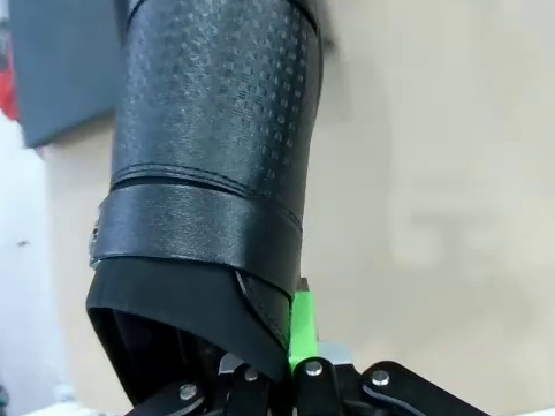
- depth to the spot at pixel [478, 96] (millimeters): 383
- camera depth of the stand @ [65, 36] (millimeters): 461
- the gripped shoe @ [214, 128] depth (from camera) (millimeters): 110
